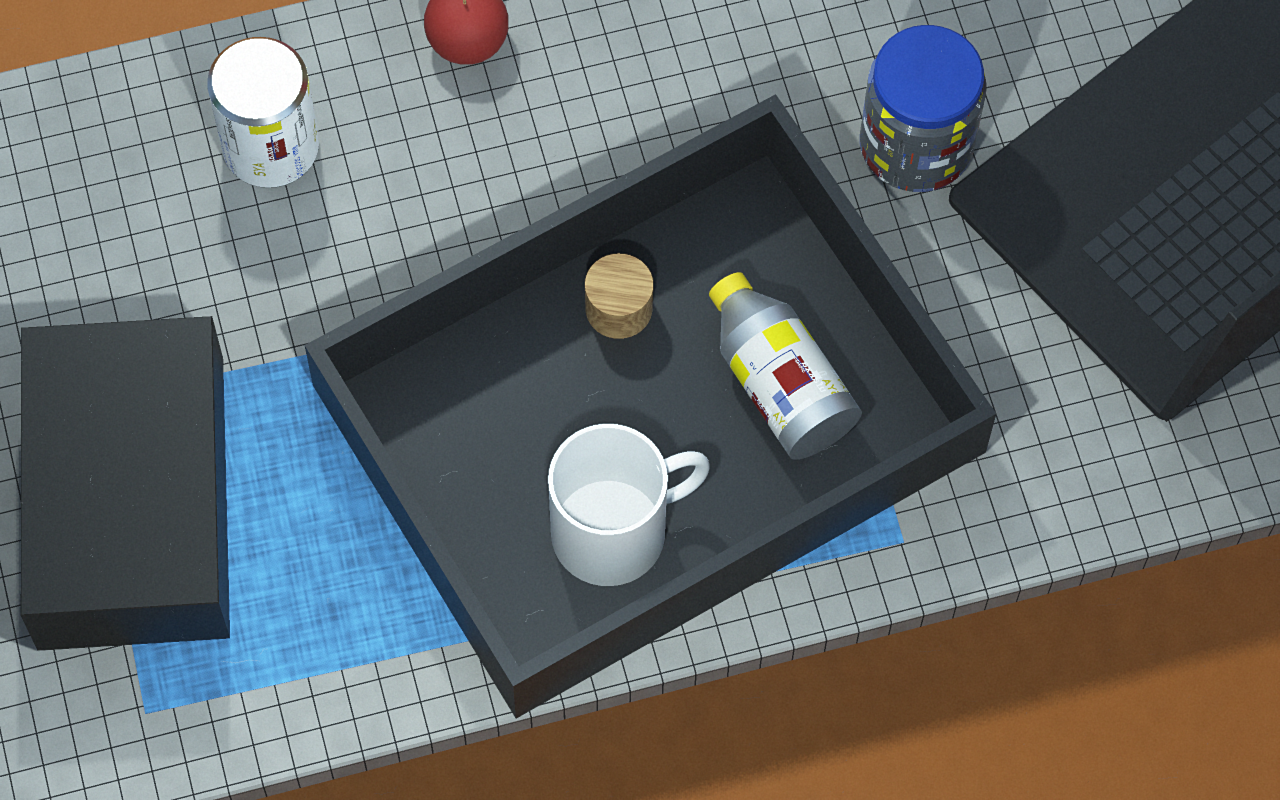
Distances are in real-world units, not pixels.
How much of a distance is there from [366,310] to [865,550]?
0.415 metres

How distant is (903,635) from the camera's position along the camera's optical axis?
3202 mm

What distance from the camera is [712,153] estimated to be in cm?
254.1

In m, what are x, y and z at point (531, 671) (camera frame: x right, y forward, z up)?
(-0.075, 2.363, -0.188)

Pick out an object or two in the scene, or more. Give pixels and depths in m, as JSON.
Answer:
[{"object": "cylinder", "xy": [618, 296], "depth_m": 2.508}, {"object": "box", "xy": [123, 484], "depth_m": 2.412}]

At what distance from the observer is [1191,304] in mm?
2544

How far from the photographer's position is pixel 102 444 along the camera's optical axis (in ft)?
7.951

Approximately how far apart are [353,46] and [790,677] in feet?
2.774

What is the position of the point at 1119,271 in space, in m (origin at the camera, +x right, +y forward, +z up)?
(0.359, 2.554, 0.096)

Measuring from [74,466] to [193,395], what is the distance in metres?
0.098

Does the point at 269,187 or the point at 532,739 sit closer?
the point at 269,187

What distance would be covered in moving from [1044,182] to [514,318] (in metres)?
0.415

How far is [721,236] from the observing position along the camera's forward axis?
8.443ft

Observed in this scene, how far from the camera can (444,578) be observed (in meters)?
2.402

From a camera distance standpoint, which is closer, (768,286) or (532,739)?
(768,286)

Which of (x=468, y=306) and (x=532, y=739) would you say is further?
(x=532, y=739)

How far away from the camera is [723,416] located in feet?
8.256

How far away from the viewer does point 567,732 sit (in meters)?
3.163
